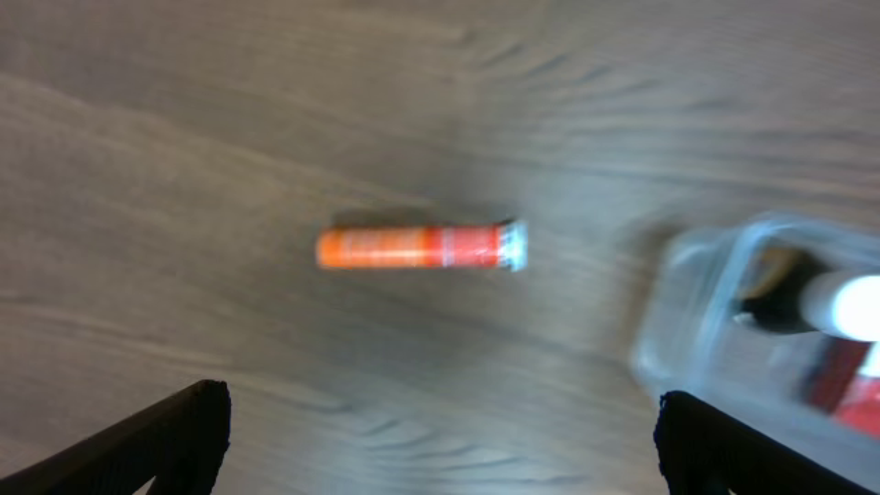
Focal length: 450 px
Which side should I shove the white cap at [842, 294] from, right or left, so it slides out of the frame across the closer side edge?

left

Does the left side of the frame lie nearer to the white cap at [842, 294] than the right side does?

no

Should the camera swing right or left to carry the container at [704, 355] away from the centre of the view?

left

